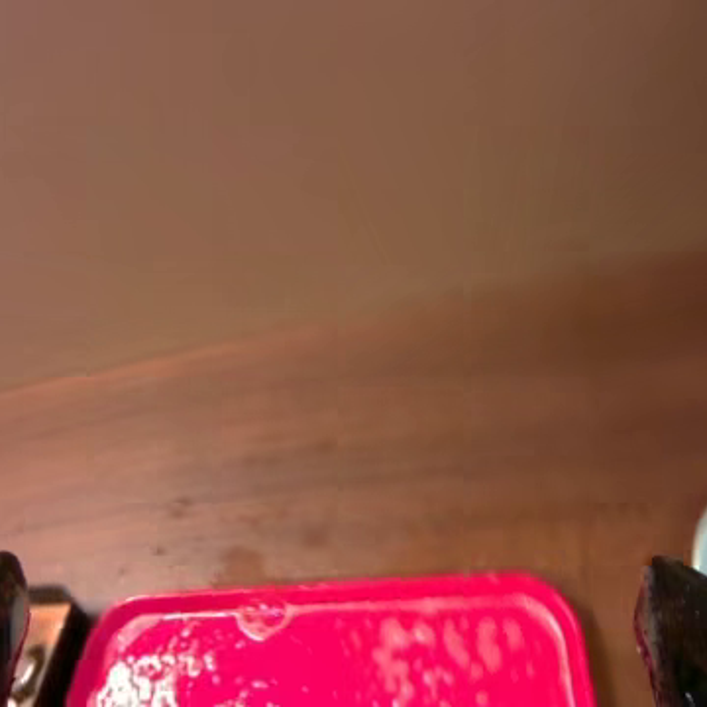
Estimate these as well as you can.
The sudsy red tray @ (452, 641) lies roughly 16.5 inches from the fingertips.
